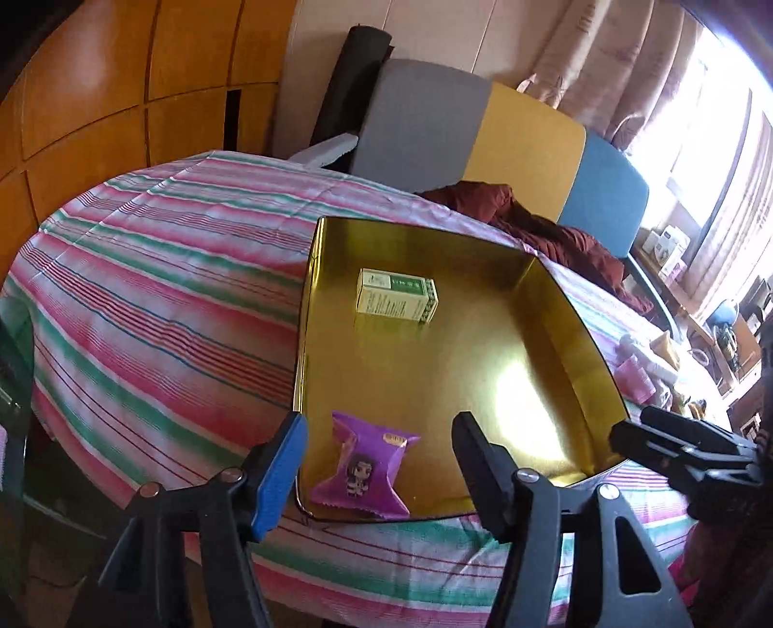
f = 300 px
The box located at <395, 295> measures 4.2 cm across.
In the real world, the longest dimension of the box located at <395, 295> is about 7.3 cm.
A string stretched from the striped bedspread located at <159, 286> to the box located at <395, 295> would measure 24.4 cm.
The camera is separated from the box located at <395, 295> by 26.4 cm.
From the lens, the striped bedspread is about 24.3 cm away.
